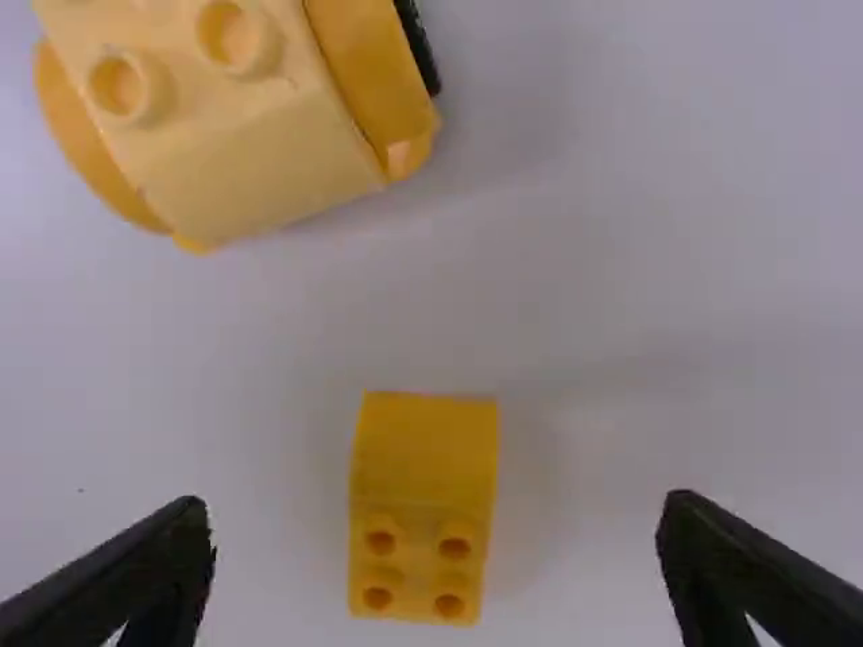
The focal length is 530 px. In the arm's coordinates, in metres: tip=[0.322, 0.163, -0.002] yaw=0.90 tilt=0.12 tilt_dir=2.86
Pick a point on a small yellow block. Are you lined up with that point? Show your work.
Small yellow block: pixel (425, 507)
Where the gripper would land: (440, 480)
Offset right in the picture ≈ -0.003 m
Offset up in the picture ≈ -0.005 m
Picture right, in the arm's axes = (cos(yaw), sin(yaw)) = (cos(0.90), sin(0.90)) = (0.622, 0.783)
Picture up, in the arm's axes = (-sin(yaw), cos(yaw)) = (-0.783, 0.622)
Move = offset right · picture right + offset up · picture up = -0.003 · (0.622, 0.783) + (-0.005) · (-0.783, 0.622) = (0.002, -0.005) m
Target = tip + move = (0.322, 0.163) + (0.002, -0.005) = (0.324, 0.158) m
Distance to move = √(0.002² + (-0.005)²) = 0.005 m
Lined up (within 0.02 m)? 0.005 < 0.02, so yes
